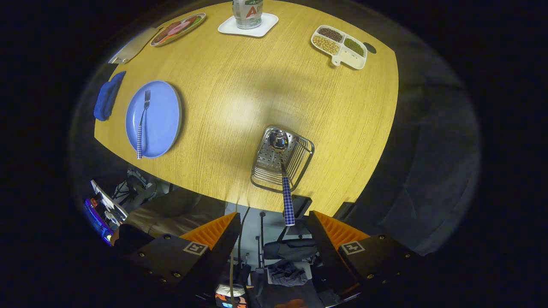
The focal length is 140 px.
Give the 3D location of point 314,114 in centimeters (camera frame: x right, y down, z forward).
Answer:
(8.1, -11.6, 28.8)

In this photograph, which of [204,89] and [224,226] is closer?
[224,226]

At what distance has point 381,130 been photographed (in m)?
0.321

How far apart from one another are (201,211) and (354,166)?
1.913 feet

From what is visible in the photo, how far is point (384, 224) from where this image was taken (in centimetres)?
51.8

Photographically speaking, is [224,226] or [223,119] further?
[223,119]

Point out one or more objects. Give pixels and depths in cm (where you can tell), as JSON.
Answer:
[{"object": "table", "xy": [239, 98], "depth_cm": 25.8}, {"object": "spoon", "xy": [286, 188]}, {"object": "white coaster", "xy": [261, 30]}, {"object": "fork", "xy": [139, 138]}, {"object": "blue plate", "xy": [165, 124], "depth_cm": 23.9}, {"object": "wire cutlery holder", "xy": [286, 158]}]

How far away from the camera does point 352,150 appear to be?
0.333m

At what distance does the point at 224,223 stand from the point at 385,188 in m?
0.734

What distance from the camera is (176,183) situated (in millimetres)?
299

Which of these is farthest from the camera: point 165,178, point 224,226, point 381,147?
point 381,147

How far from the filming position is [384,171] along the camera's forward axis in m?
0.486

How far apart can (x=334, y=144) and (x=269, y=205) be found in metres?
0.246

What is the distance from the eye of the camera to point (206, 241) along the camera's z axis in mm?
77

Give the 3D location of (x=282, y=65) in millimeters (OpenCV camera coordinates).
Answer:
(10, -234, 239)

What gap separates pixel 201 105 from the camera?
0.817ft

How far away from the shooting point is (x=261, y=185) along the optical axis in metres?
0.334

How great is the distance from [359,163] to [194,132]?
43.3 centimetres
